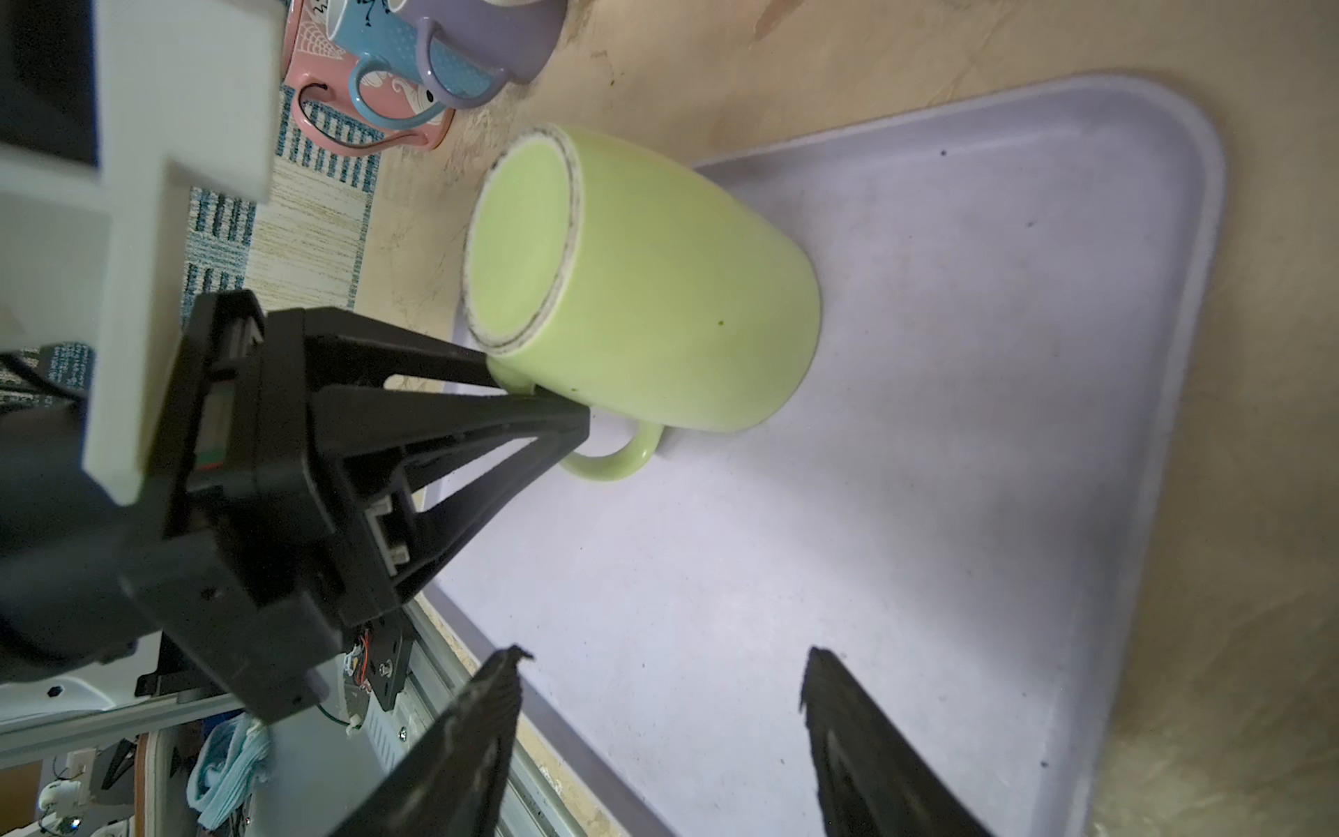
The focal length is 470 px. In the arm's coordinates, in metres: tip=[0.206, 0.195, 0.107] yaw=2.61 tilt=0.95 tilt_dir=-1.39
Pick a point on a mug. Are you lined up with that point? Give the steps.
Mug: at (644, 298)
Going straight down, the gripper lands at: (835, 611)
Gap right in the image ~ -0.010 m
Gap up in the image ~ 0.081 m
Image right, in the arm's axes = (cos(yaw), sin(yaw)) = (cos(2.61), sin(2.61)) = (-0.862, 0.507)
Image up, in the arm's axes = (-sin(yaw), cos(yaw)) = (-0.507, -0.862)
Move = gap right * image right + gap up * image up = -0.010 * (-0.862, 0.507) + 0.081 * (-0.507, -0.862) = (-0.032, -0.075) m
New position = tip + move = (0.206, 0.195) + (-0.032, -0.075) = (0.174, 0.120) m
Length of the move = sqrt((-0.032)**2 + (-0.075)**2) = 0.082 m
Lined up (within 0.02 m)? 0.082 >= 0.02, so no
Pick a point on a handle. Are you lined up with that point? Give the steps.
Handle: at (429, 30)
Going straight down, the gripper lands at: (835, 611)
Gap right in the image ~ -0.197 m
Gap up in the image ~ 0.304 m
Image right, in the arm's axes = (cos(yaw), sin(yaw)) = (cos(2.61), sin(2.61)) = (-0.862, 0.507)
Image up, in the arm's axes = (-sin(yaw), cos(yaw)) = (-0.507, -0.862)
Move = gap right * image right + gap up * image up = -0.197 * (-0.862, 0.507) + 0.304 * (-0.507, -0.862) = (0.016, -0.362) m
New position = tip + move = (0.206, 0.195) + (0.016, -0.362) = (0.222, -0.167) m
Length of the move = sqrt(0.016**2 + (-0.362)**2) = 0.362 m
Lined up (within 0.02 m)? 0.362 >= 0.02, so no
